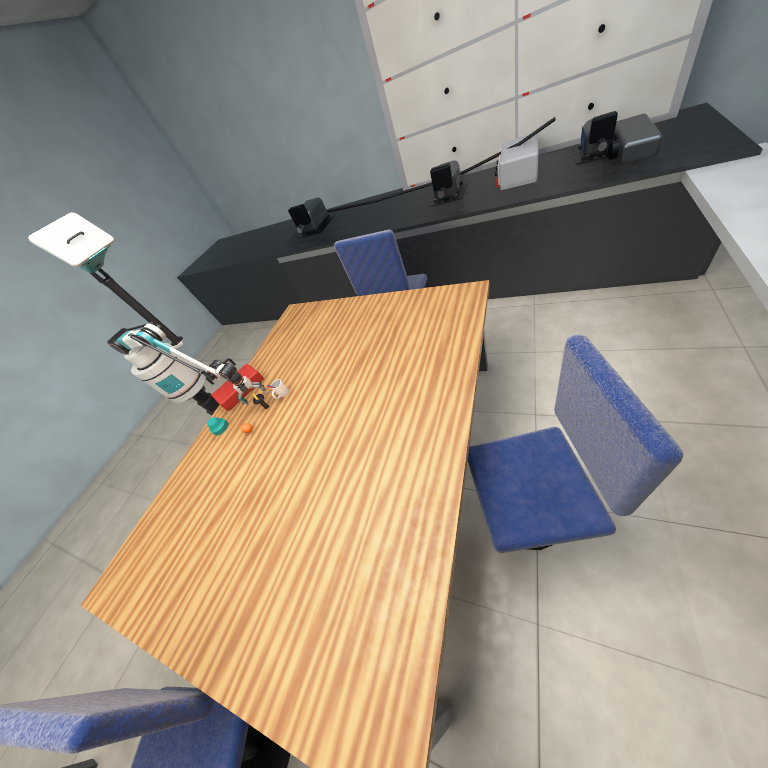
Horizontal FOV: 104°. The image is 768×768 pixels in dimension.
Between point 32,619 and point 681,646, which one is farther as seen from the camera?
point 32,619

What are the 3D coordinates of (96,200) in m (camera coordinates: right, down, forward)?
(-3.199, -2.042, 3.301)

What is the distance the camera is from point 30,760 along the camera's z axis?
5.874ft

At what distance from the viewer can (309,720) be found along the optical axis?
35.69 inches

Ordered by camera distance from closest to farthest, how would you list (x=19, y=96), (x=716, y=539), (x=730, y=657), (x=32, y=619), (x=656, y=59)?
1. (x=730, y=657)
2. (x=716, y=539)
3. (x=656, y=59)
4. (x=32, y=619)
5. (x=19, y=96)

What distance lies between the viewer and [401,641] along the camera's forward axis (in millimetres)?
951

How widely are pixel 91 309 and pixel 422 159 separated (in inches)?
153.35

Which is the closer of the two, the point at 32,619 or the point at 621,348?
the point at 621,348

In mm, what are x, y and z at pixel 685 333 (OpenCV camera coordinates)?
(2135, -358, 2101)

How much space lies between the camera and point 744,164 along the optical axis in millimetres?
1734

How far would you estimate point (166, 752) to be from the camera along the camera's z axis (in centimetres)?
117.4

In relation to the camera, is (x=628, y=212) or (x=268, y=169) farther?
(x=268, y=169)

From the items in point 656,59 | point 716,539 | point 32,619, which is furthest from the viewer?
point 32,619

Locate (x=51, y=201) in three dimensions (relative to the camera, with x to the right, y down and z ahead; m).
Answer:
(-3.349, -1.838, 2.988)

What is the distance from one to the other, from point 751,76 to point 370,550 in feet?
14.43

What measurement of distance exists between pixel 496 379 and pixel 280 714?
218.4 cm

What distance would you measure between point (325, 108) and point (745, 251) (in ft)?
12.48

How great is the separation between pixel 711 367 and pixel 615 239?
1123mm

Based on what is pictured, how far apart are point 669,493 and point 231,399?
260.0 centimetres

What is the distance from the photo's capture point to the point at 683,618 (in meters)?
1.30

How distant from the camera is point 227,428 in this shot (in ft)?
6.18

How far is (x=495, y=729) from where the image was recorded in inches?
50.33

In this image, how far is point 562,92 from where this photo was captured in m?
2.34
